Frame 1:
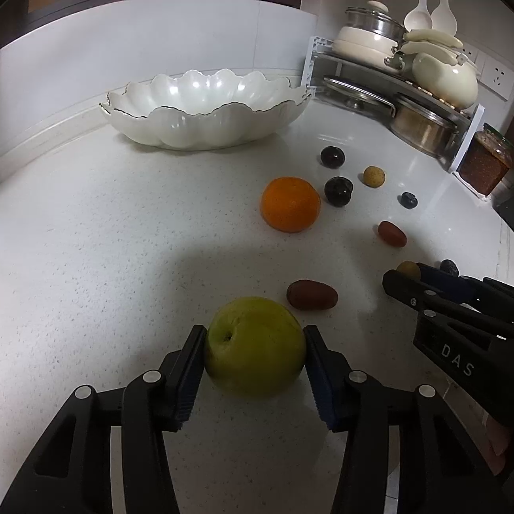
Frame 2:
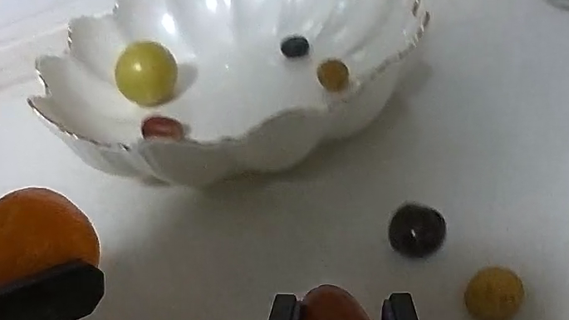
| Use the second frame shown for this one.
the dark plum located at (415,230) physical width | 30 millimeters |
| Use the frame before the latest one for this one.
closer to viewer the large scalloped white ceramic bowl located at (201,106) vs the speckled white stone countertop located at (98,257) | the speckled white stone countertop |
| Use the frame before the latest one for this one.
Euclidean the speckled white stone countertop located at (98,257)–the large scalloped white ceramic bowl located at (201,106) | 328 millimeters |
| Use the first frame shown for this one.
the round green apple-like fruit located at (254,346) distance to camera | 88 millimeters |
